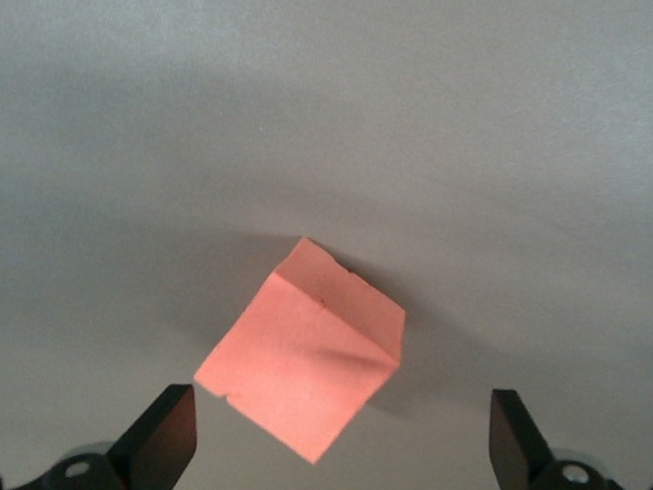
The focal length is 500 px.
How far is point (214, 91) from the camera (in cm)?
23.3
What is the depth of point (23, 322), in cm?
26.9
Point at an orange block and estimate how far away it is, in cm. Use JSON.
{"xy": [312, 348], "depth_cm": 19.8}
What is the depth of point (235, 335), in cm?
19.9
